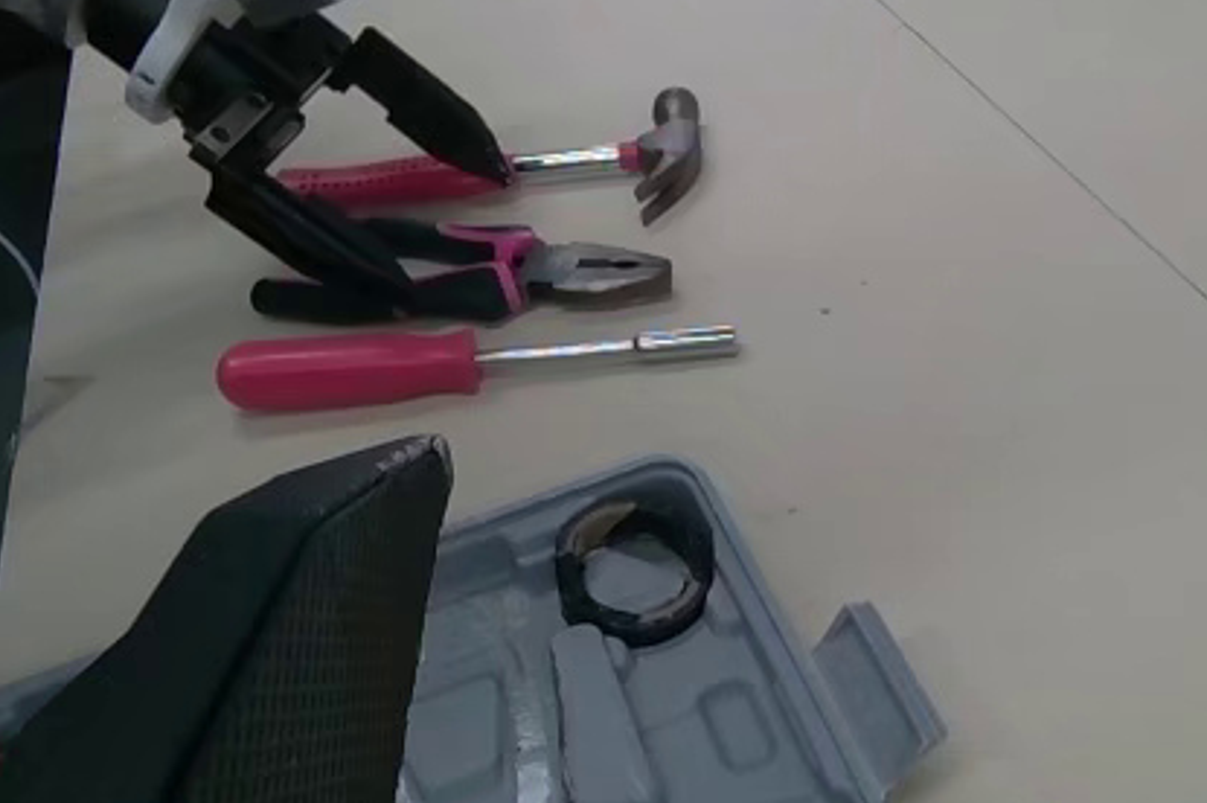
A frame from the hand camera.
<question>Ranking the pliers and the small black tape roll by distance from the camera, which comes out farther?</question>
<answer>The pliers.</answer>
<question>Say how far the pliers located at (507, 269) is from the small black tape roll located at (618, 519).</question>
<answer>Roughly 126 mm.</answer>
<question>I need the width of the small black tape roll.</question>
<answer>Roughly 43 mm.</answer>
